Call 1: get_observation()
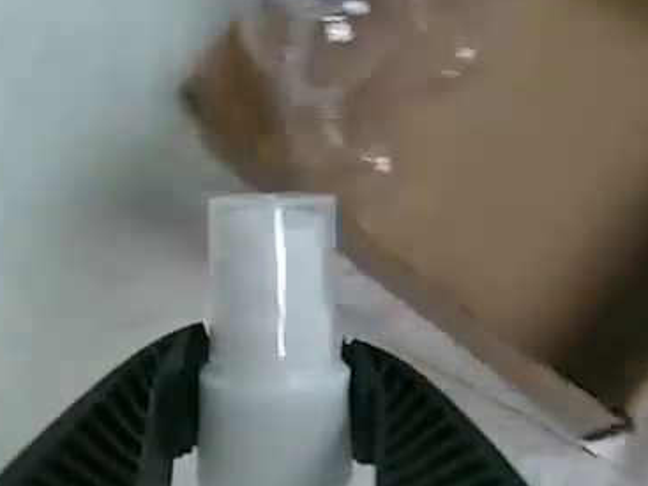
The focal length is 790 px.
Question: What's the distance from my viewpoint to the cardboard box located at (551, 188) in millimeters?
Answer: 294

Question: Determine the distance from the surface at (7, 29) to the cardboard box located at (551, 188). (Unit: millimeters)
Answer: 241

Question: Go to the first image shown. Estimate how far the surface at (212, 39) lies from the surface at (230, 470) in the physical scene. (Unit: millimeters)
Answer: 245

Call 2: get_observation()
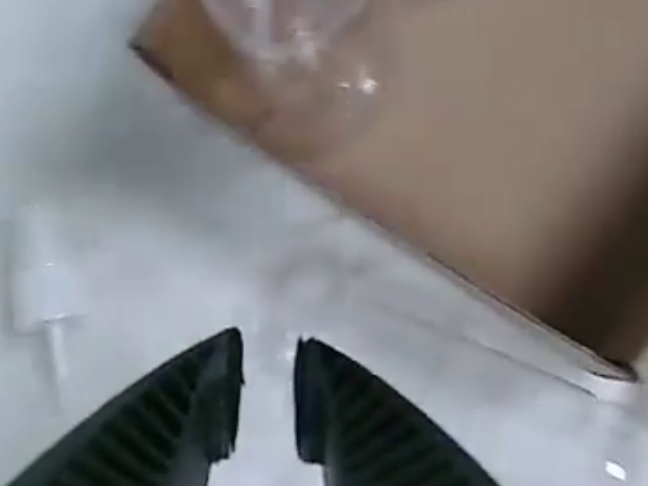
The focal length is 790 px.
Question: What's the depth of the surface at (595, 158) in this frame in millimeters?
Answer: 254

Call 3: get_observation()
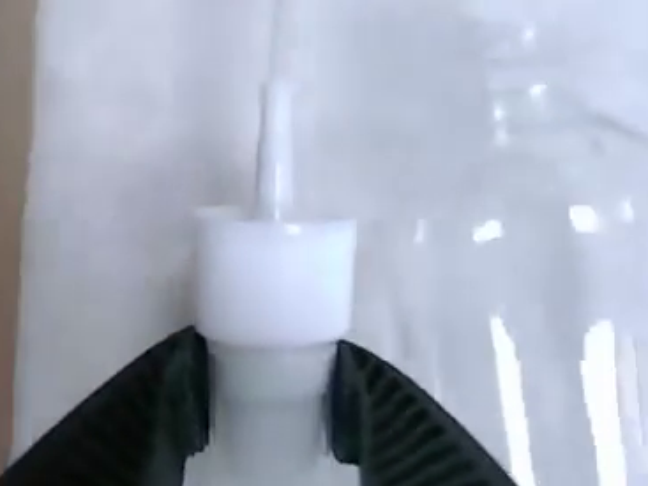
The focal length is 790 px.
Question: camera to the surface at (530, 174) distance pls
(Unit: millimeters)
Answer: 156

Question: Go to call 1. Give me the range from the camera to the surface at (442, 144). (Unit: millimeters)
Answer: 304

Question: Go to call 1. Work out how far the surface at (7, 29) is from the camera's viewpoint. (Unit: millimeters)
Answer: 352

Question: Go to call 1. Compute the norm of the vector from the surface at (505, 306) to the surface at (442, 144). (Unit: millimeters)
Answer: 67

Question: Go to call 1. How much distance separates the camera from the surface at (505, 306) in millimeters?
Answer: 279

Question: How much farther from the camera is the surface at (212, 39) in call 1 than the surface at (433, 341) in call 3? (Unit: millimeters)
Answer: 182

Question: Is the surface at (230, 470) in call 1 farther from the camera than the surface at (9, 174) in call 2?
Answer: no

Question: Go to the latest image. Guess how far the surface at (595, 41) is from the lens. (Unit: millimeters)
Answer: 156

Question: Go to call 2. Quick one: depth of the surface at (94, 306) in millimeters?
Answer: 267

